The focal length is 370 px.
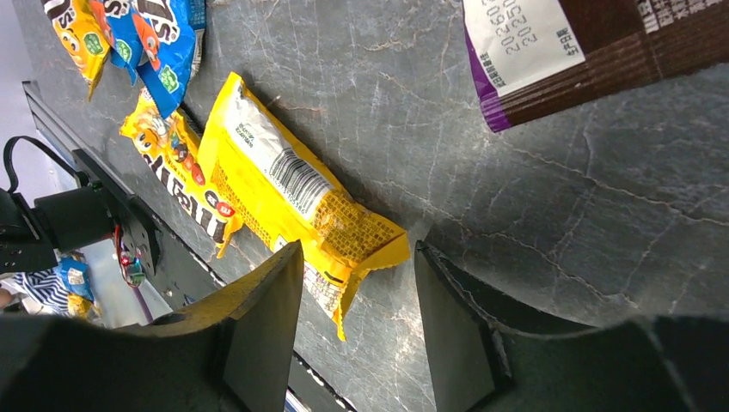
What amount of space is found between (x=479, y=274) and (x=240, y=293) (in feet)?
0.289

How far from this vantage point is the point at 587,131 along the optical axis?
101mm

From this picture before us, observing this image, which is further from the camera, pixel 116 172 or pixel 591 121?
pixel 116 172

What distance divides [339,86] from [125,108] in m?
0.258

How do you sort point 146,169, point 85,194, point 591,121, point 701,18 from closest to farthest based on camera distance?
point 701,18
point 591,121
point 146,169
point 85,194

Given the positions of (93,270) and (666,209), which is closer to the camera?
(666,209)

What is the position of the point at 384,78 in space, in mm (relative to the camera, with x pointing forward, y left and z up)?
(138, -8, 48)

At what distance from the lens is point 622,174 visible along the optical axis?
9.9 centimetres

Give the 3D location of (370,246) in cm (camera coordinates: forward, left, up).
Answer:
(14.3, -0.3, -1.5)

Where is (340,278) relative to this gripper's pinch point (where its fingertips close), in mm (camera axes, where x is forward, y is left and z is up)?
(-1, 7, -12)

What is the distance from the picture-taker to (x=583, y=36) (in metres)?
0.086

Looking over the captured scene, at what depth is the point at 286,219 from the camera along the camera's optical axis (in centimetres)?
16.4

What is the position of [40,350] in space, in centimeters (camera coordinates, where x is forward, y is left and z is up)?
(3.3, 2.9, -1.3)

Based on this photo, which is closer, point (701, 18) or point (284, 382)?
point (701, 18)

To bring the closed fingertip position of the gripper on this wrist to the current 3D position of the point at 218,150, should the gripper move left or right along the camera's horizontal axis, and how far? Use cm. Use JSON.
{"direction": "left", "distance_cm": 7.2}

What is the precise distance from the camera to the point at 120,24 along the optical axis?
0.222 meters

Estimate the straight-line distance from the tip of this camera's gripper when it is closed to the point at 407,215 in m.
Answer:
0.024

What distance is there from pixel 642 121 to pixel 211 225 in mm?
224

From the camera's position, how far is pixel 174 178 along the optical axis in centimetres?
23.7

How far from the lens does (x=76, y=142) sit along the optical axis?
0.463 meters

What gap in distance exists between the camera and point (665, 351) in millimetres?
32

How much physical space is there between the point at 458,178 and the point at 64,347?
0.117m

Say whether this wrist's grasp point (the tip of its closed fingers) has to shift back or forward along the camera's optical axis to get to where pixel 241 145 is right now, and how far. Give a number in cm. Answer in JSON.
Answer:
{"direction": "forward", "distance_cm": 2.7}

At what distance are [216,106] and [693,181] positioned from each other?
18.8cm

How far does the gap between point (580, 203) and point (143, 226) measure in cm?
37.6

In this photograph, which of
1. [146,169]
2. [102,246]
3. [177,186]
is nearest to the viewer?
[177,186]

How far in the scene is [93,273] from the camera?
2.231 ft
